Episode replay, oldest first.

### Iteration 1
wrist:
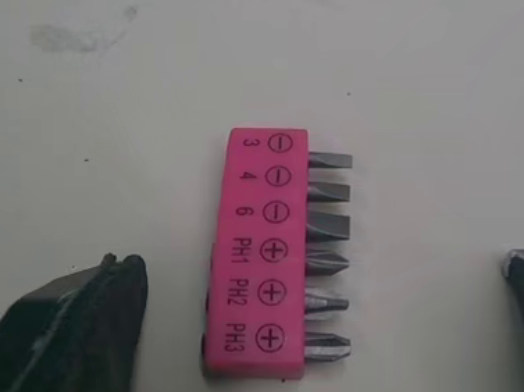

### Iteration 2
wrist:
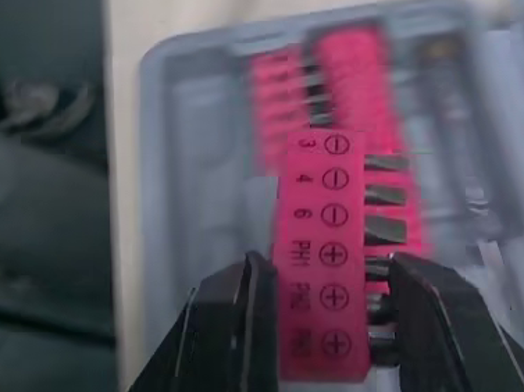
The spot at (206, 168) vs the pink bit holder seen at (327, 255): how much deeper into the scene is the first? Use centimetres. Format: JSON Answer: {"estimate_cm": 9.1}
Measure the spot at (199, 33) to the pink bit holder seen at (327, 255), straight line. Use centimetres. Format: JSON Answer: {"estimate_cm": 12.4}
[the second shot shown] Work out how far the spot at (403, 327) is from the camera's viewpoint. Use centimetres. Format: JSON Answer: {"estimate_cm": 8.6}
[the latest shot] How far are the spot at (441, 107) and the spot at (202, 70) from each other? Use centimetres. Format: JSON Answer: {"estimate_cm": 8.5}
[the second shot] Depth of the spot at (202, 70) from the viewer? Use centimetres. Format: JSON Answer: {"estimate_cm": 20.1}
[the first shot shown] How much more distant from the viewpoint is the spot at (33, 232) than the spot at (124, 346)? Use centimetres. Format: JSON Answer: {"estimate_cm": 2.3}
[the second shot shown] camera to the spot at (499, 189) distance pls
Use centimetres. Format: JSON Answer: {"estimate_cm": 16.2}
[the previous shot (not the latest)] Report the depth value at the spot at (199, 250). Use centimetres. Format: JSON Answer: {"estimate_cm": 10.5}
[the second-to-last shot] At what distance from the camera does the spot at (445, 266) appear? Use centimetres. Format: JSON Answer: {"estimate_cm": 10.1}
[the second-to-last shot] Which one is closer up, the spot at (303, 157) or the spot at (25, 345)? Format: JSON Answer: {"estimate": "spot at (25, 345)"}
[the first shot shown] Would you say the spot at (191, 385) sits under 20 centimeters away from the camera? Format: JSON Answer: {"estimate": true}
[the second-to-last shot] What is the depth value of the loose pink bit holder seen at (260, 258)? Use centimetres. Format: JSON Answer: {"estimate_cm": 9.3}
